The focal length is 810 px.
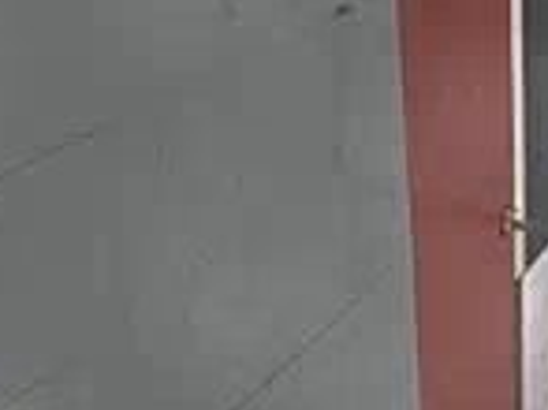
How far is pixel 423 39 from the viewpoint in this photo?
8.208 ft

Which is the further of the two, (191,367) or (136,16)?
(191,367)

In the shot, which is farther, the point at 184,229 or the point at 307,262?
the point at 307,262

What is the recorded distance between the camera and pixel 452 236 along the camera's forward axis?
9.507ft

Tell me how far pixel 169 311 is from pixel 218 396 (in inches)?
11.67

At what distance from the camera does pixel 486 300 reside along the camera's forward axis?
3.247 meters

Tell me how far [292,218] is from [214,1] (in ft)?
1.976

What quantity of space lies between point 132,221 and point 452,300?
1.707 meters

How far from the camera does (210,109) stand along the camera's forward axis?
1.688 metres

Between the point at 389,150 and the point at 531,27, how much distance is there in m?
1.142

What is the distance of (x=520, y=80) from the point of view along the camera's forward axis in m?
3.192

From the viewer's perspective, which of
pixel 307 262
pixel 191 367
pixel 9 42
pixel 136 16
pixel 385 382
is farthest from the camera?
pixel 385 382

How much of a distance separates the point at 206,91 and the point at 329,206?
61.5cm

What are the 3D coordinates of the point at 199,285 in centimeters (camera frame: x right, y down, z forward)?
(-16.5, 16.9, 174.4)

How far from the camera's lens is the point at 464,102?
2.810m

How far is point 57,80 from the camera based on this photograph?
4.350ft

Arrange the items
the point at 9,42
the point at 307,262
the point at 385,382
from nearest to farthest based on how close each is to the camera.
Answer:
the point at 9,42
the point at 307,262
the point at 385,382

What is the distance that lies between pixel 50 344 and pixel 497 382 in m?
2.474

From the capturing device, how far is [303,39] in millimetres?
1949

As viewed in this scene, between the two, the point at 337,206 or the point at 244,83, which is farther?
the point at 337,206

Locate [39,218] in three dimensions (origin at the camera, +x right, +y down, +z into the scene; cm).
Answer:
(-39.9, 2.4, 133.7)

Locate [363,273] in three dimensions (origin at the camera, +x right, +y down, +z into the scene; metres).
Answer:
(0.235, 0.189, 2.375)

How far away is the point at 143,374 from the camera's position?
64.49 inches
